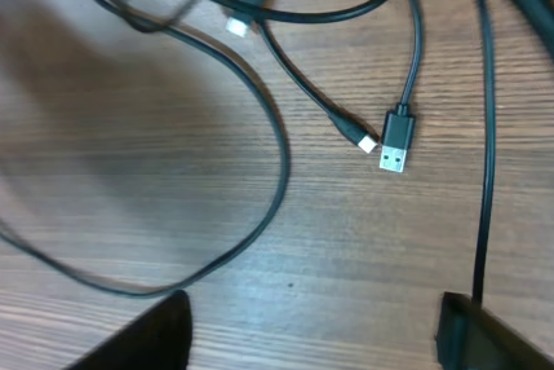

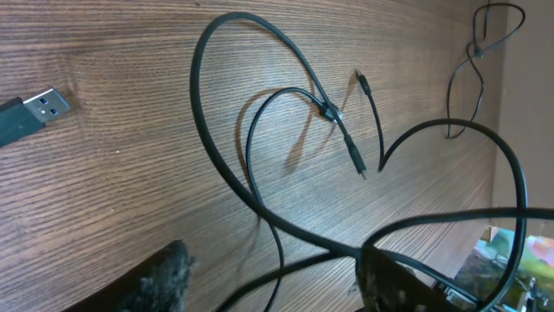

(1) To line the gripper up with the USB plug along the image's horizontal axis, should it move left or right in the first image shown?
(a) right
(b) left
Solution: a
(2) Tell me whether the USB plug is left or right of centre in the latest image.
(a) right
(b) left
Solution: b
